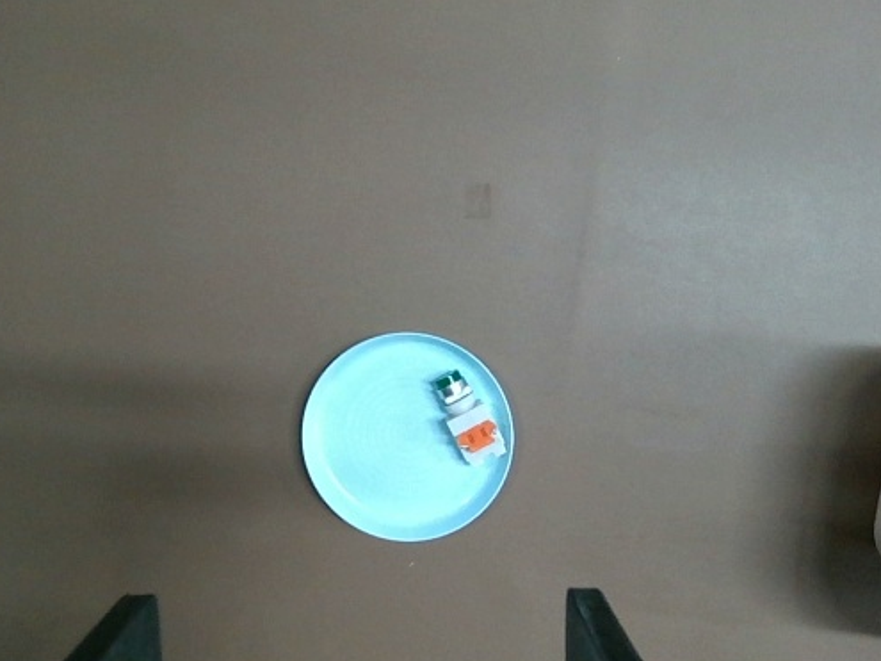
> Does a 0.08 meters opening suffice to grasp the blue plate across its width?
no
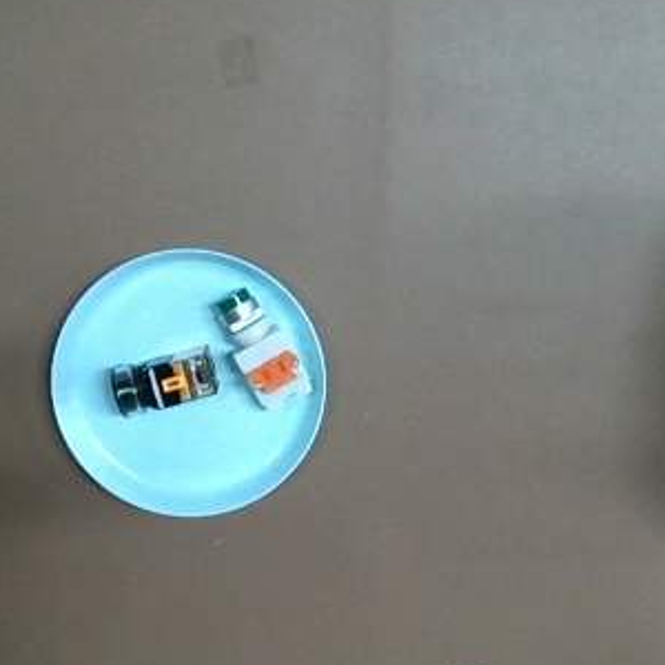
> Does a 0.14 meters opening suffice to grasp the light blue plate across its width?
no
